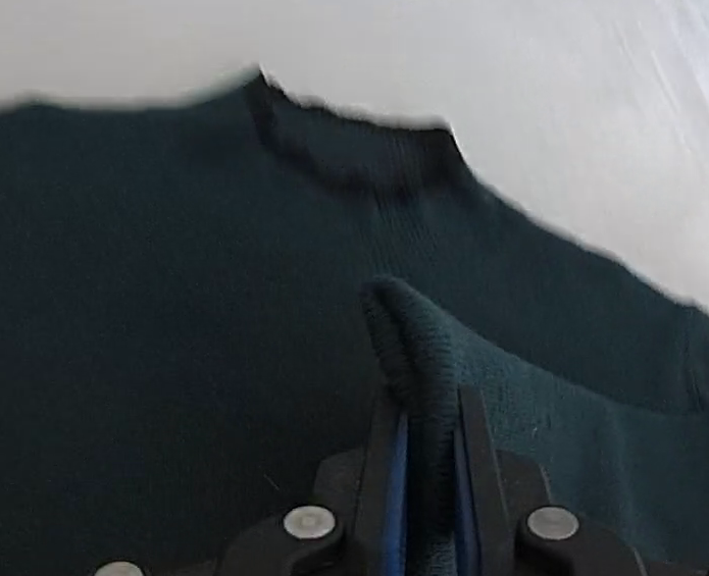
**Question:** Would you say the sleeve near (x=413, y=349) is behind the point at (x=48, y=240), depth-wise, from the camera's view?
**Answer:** no

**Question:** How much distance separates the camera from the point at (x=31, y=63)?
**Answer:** It's 23.0 cm away.

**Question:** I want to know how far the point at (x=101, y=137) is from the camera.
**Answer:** About 21.5 cm from the camera.

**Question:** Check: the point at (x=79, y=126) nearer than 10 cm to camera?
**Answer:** no

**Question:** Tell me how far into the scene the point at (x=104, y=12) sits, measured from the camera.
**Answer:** It's about 26.0 cm away.

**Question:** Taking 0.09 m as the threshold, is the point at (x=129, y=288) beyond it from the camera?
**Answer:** yes

